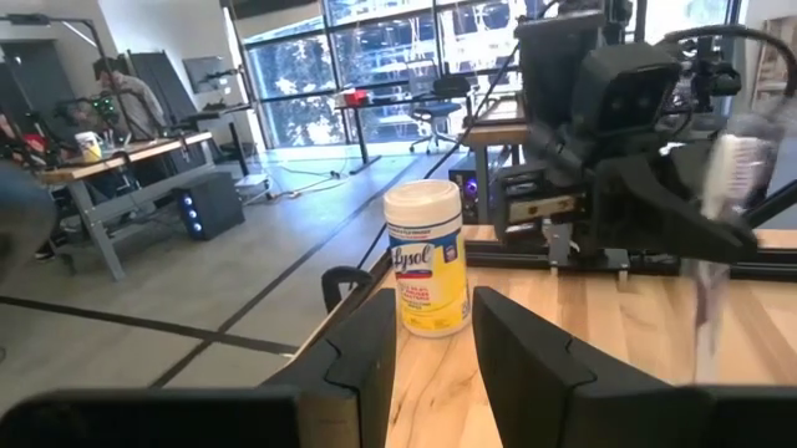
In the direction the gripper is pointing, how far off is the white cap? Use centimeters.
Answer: 39.9 cm
